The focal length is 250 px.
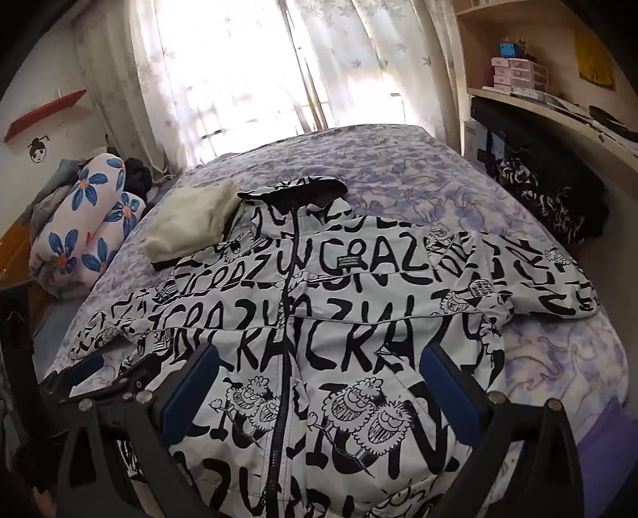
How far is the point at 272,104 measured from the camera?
1169mm

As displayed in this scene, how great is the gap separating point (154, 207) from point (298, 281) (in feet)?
3.559

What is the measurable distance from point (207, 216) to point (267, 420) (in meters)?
0.506

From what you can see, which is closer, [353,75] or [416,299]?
[416,299]

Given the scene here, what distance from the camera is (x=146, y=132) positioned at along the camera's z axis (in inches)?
41.90

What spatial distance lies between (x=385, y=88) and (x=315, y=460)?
157.7 cm

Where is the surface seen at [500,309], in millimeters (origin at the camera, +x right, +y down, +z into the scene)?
(235, 46, 253)

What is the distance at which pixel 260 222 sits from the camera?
1.872 feet

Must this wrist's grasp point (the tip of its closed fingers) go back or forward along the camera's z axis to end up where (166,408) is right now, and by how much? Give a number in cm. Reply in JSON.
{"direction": "back", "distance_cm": 6.7}

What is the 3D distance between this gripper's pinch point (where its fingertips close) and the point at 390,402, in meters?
0.171

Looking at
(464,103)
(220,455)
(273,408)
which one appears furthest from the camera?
(464,103)

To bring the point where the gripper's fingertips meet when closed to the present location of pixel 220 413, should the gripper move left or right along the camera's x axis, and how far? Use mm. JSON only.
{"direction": "left", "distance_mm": 130}

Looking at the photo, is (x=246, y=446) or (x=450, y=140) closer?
(x=246, y=446)

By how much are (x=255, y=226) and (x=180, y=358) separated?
14.08 inches

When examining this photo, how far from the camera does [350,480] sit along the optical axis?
0.173 meters

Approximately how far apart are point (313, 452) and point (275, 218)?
515 mm

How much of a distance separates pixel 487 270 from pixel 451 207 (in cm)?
23.8

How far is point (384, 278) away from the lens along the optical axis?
39.5 centimetres

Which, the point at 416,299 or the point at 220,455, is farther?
the point at 416,299

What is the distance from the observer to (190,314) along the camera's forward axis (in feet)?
1.382

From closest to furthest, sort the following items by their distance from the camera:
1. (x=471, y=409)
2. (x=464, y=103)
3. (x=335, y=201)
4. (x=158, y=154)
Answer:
(x=471, y=409), (x=335, y=201), (x=464, y=103), (x=158, y=154)

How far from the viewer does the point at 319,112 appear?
46.66 inches

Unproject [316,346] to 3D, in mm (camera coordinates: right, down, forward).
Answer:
(-5, 99, 327)

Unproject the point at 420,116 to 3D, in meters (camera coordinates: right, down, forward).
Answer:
(0.568, -0.895, 1.090)

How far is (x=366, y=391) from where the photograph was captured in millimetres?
255

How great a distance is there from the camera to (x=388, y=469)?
17.2 centimetres

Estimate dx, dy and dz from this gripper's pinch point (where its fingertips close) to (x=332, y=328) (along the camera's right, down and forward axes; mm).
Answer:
(16, 40, 213)
